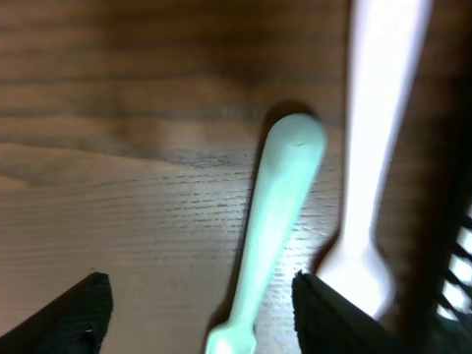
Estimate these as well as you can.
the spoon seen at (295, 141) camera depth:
118 mm.
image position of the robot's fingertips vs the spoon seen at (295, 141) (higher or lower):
Lower.
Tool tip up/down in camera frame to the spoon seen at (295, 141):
Up.
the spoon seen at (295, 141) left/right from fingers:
Right 37 mm.
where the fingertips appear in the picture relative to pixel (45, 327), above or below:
Above.
